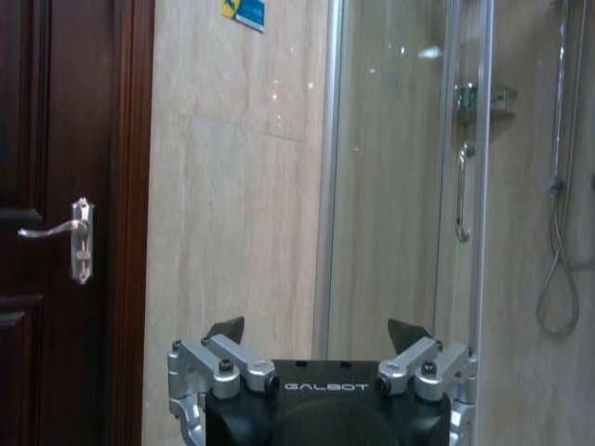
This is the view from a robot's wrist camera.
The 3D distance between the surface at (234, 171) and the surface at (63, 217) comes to 392 millimetres.
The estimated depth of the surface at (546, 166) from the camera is 1171 millimetres.
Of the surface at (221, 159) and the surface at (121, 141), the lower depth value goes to the surface at (121, 141).
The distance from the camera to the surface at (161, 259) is 706 millimetres.
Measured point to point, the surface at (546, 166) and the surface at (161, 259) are 1389 millimetres apart.
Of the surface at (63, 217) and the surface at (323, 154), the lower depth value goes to the surface at (63, 217).
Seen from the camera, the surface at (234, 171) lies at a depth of 798 millimetres.
